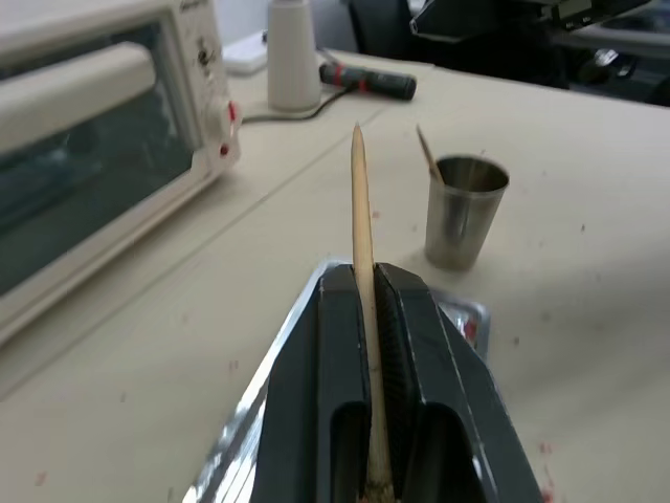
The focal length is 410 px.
To set a sponge in the same half of the image as the cup, should the robot put it in the right or left half?
Right.
Suppose a half-photo thumbnail must exclude the cup. Which half, left or right, should it show?
Left.
